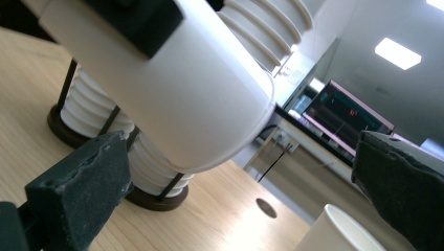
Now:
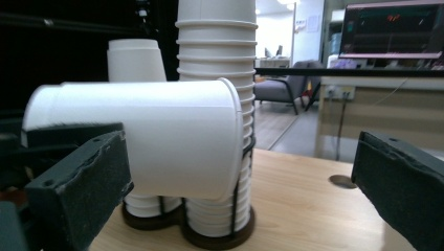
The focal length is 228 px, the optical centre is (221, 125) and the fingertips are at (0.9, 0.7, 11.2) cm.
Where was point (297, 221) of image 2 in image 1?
[219, 218]
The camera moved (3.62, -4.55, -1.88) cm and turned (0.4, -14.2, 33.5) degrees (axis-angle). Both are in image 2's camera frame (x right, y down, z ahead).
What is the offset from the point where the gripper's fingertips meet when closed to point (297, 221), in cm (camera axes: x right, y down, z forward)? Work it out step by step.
Same point in image 1: (219, 218)
Lens distortion: small
Without the rotation = (219, 218) rotated by (-0.4, 14.2, -33.5) degrees = (330, 193)
Disparity in x = 330 - 297 = 33 px
Pixels from centre = 330 - 221 = 109 px
Depth = (focal length * move right - pixels from centre * move ahead) / disparity = (228 * 3.62 - 109 * (-1.88)) / 33 = (825.36 - (-204.92)) / 33 = 1030.28 / 33 = 31.2 cm
Right of the camera ≈ 10.6 cm
Down from the camera ≈ 13.2 cm
Offset = (right, down, depth) - fingertips = (10.6, 13.2, 31.2) - (0.9, 0.7, 11.2) = (9.7, 12.5, 20.0) cm
If I closed now, would that point be between the fingertips? no
